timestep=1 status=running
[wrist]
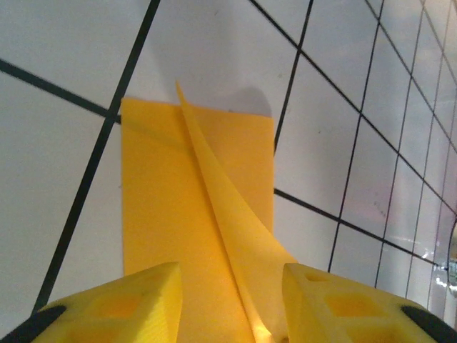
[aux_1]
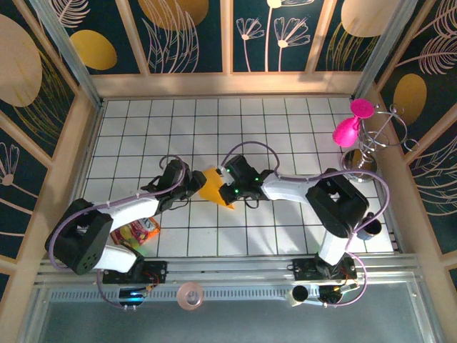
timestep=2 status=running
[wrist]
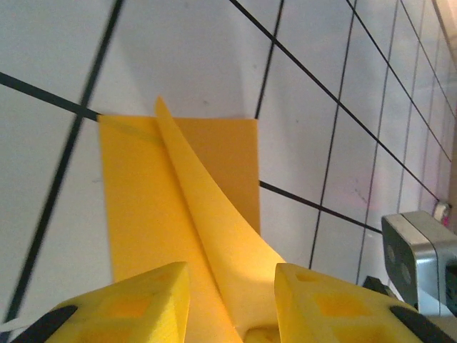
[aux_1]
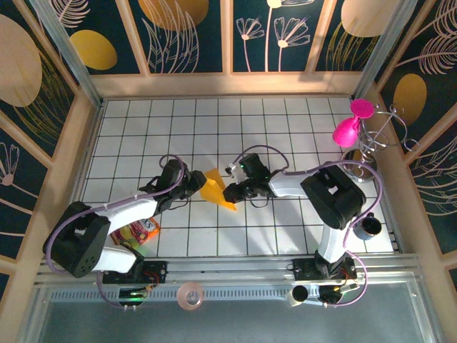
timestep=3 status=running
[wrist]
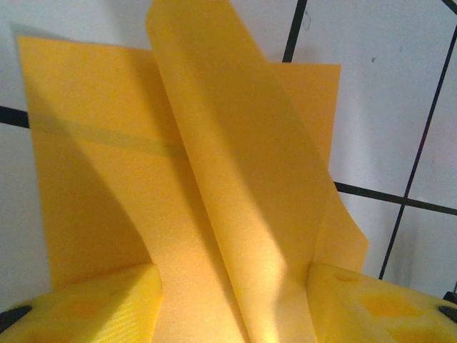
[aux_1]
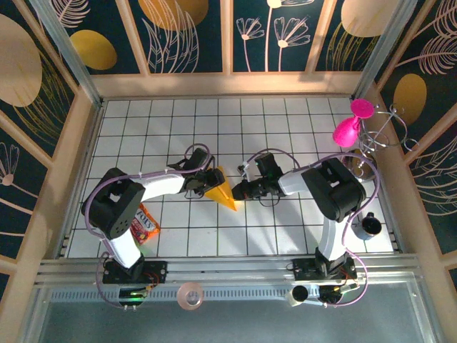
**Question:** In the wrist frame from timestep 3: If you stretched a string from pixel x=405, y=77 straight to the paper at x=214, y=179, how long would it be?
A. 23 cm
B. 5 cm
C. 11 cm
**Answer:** C. 11 cm

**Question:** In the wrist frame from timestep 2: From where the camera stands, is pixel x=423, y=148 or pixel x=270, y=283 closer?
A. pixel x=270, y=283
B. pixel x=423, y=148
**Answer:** A. pixel x=270, y=283

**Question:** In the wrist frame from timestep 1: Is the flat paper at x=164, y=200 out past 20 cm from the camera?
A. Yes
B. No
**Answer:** B. No

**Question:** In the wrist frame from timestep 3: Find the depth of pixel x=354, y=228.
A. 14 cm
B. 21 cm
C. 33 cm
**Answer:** A. 14 cm

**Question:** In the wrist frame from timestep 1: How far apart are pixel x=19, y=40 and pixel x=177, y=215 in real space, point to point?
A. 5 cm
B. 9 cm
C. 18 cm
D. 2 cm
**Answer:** B. 9 cm

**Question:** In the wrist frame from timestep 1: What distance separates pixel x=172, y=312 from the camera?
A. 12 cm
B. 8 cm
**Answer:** B. 8 cm

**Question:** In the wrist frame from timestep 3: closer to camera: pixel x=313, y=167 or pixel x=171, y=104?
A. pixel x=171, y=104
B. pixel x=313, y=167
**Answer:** A. pixel x=171, y=104

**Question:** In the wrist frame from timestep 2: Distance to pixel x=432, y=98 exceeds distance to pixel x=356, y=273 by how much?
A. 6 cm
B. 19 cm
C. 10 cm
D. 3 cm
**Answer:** B. 19 cm

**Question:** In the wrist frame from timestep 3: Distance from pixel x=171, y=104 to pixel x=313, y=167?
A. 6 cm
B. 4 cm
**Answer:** A. 6 cm

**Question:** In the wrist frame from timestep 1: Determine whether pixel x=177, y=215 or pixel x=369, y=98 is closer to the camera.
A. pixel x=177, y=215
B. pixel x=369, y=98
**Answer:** A. pixel x=177, y=215

